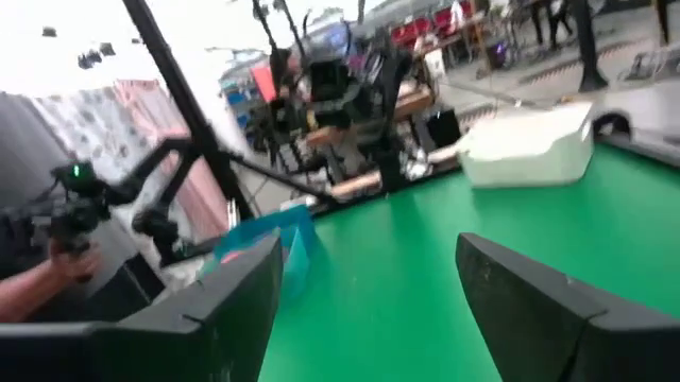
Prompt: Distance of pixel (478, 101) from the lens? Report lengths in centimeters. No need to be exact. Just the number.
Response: 348

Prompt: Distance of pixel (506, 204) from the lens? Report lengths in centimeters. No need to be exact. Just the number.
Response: 57

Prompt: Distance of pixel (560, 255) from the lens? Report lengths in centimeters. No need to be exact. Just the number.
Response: 41

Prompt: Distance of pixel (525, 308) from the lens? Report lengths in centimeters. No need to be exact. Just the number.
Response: 8

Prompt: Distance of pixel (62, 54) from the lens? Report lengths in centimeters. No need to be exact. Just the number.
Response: 145

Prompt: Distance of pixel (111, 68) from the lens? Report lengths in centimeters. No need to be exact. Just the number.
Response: 167

